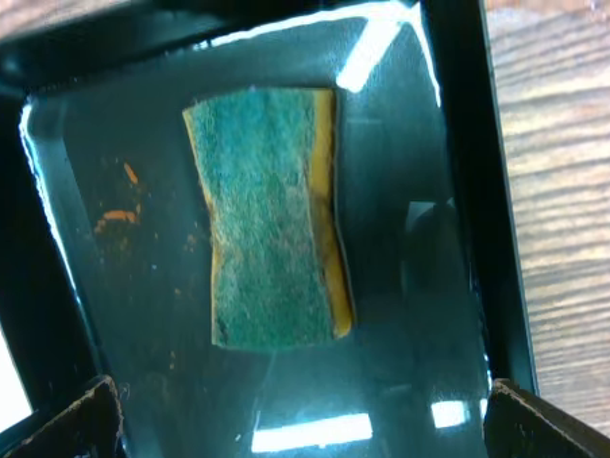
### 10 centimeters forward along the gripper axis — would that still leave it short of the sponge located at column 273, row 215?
No.

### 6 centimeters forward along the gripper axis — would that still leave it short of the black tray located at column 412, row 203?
Yes.

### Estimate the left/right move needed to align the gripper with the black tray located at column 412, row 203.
Right by 4.5 centimeters.

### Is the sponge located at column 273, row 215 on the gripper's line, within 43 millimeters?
Yes.

